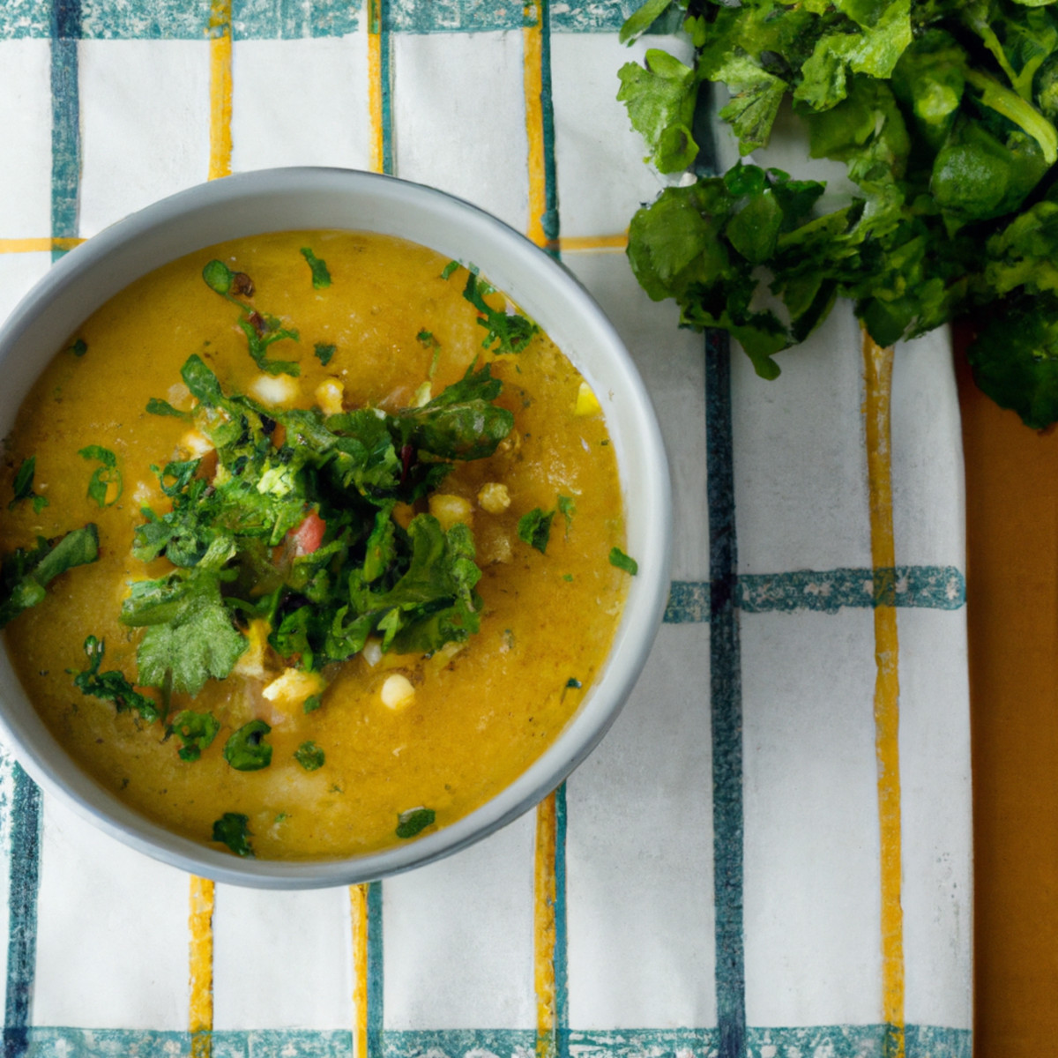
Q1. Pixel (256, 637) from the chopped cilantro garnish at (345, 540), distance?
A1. 1.2 inches

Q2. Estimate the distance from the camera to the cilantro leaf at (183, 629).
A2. 12.9 inches

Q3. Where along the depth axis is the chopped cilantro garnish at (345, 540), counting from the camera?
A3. 13.1 inches

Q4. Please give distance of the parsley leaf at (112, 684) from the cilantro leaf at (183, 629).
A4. 0.9 inches

